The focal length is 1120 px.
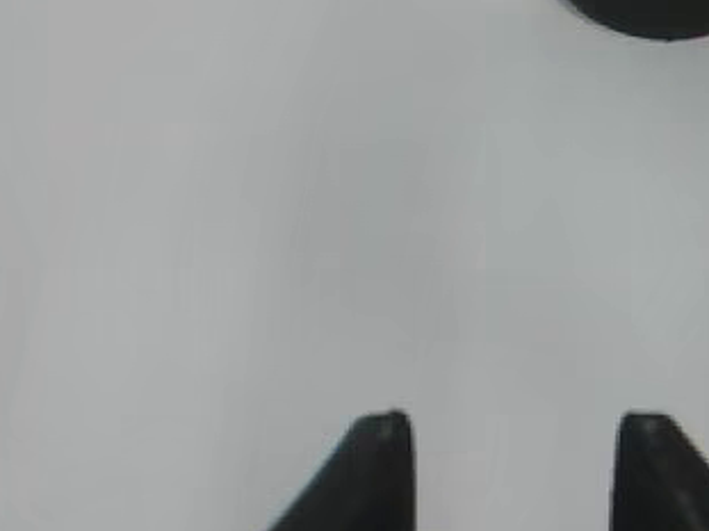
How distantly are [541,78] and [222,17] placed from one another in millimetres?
128

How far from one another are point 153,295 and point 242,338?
1.32 inches

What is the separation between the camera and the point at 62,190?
1.276ft

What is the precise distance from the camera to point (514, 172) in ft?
1.250

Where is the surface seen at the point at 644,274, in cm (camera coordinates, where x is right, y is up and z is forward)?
(9.2, -0.3, 35.0)

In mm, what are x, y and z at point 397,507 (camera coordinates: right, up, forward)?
(4, -22, 103)

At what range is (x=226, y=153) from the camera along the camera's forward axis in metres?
0.396

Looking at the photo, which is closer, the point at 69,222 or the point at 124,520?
the point at 124,520

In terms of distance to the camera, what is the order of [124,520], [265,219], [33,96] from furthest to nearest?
1. [33,96]
2. [265,219]
3. [124,520]

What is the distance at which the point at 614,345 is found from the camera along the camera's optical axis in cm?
33.4

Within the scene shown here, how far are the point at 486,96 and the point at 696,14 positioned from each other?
8.6 cm

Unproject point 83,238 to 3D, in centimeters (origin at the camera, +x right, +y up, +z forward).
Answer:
(-8.6, 0.9, 37.5)

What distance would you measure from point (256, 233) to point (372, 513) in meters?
0.280

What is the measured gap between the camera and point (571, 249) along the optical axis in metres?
0.358

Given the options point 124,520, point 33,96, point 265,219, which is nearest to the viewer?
point 124,520

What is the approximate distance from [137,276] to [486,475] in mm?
128

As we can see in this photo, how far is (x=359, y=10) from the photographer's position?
0.441 meters

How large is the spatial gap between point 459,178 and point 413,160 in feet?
0.059

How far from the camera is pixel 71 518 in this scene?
31.4 cm

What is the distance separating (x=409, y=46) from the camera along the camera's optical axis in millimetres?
426

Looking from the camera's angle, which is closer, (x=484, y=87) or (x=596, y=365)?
(x=596, y=365)

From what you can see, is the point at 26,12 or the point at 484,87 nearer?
the point at 484,87

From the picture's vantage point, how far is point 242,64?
425 mm
